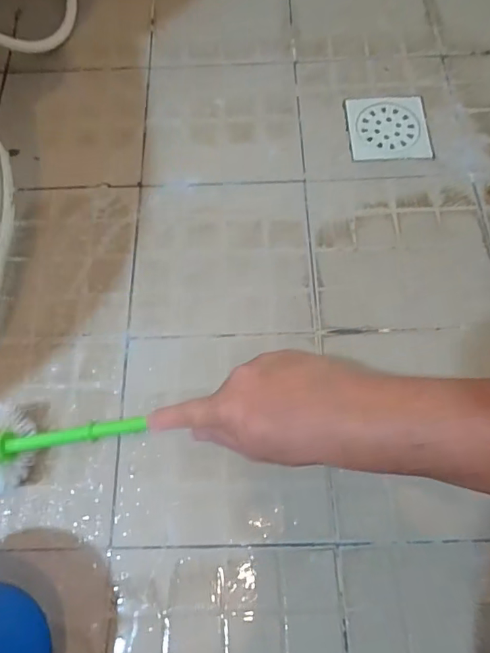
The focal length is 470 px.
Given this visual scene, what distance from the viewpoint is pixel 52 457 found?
449 mm

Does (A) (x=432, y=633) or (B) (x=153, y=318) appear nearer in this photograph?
(A) (x=432, y=633)

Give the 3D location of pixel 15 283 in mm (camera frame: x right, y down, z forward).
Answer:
(-257, -48, 527)

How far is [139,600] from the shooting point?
15.86 inches

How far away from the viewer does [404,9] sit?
2.245 ft

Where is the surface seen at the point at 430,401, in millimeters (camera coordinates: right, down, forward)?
(106, 43, 269)

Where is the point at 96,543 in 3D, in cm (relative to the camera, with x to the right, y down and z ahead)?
(-13.3, 19.4, 42.1)

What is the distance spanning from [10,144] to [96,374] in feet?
1.14

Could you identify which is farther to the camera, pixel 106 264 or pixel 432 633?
pixel 106 264

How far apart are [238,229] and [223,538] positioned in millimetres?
326

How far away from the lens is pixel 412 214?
1.806 feet

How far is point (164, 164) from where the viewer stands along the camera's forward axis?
0.59 metres

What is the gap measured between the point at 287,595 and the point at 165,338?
26.5 cm

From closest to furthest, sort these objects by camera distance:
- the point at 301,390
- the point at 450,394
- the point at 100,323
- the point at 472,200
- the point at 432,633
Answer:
the point at 450,394
the point at 301,390
the point at 432,633
the point at 100,323
the point at 472,200

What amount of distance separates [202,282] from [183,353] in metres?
0.08

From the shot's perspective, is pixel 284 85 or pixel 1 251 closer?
pixel 1 251

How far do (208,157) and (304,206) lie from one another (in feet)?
0.45

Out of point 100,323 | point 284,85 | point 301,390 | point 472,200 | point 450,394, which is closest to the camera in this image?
point 450,394

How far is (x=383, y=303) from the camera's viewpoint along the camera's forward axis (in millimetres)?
504

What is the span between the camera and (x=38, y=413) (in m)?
0.46

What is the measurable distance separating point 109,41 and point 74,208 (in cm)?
28.5

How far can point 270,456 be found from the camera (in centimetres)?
31.1

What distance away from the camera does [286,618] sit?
393 millimetres
